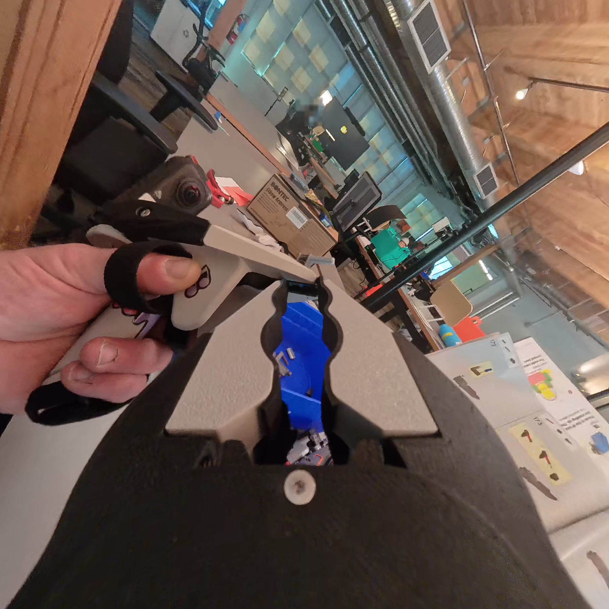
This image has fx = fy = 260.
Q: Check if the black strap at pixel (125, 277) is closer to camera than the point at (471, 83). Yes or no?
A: yes
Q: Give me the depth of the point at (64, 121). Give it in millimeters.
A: Its depth is about 380 mm.
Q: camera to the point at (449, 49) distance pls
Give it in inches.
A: It's 138.9 in away.
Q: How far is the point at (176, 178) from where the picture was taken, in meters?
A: Approximately 0.210 m.
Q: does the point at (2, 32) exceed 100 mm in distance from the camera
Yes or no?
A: yes
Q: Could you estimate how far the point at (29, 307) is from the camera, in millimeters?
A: I'd estimate 125 mm.
